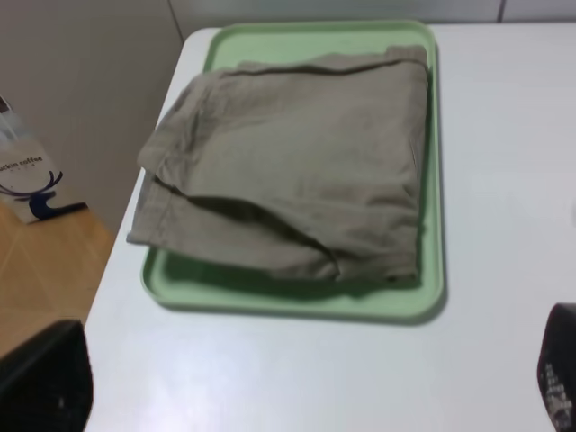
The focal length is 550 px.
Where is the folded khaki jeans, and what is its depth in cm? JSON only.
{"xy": [297, 171], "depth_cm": 48.4}
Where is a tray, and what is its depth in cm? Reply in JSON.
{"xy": [431, 262], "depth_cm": 46.5}
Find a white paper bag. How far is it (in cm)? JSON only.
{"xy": [28, 166], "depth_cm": 132.3}
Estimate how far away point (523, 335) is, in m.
0.429
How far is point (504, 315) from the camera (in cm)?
43.9
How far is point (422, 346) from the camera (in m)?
0.432
